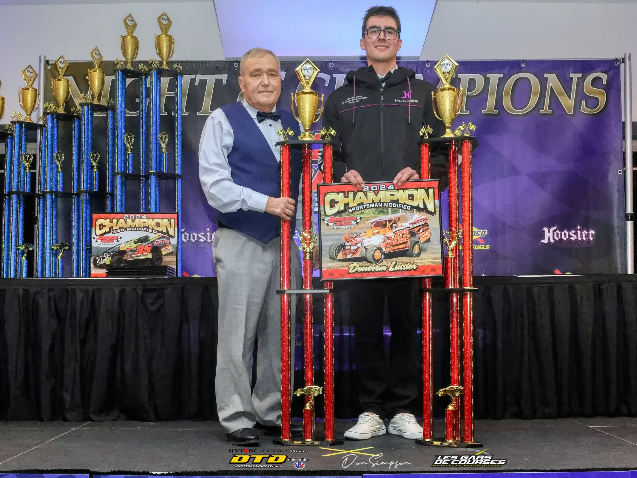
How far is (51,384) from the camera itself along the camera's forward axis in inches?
118

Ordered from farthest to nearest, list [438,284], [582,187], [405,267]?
1. [582,187]
2. [438,284]
3. [405,267]

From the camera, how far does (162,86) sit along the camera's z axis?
14.5 feet

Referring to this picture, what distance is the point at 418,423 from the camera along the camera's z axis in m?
2.53

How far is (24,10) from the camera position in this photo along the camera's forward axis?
4.92 meters

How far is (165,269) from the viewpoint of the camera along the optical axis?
10.6ft

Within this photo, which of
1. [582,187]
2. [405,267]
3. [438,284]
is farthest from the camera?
[582,187]

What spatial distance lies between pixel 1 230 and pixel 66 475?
3596mm

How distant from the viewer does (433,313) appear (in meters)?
3.03

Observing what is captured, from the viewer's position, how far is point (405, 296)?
2.58 meters

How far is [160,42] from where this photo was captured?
4254 millimetres

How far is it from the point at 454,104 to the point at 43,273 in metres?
3.01

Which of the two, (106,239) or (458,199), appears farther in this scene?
(106,239)

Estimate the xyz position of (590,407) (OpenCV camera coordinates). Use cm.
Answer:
(124, 77, 296)

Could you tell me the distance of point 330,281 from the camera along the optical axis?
2.41m

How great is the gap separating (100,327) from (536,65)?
3183 mm

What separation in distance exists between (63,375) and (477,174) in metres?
2.75

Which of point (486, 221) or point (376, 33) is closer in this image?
point (376, 33)

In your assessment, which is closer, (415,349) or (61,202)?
(415,349)

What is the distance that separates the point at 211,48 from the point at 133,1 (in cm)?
69

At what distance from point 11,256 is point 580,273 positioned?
3.74 meters

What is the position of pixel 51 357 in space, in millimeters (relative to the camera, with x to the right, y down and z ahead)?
(-1223, 543, 3011)

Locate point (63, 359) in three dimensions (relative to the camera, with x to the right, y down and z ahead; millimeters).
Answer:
(-1169, 550, 3013)
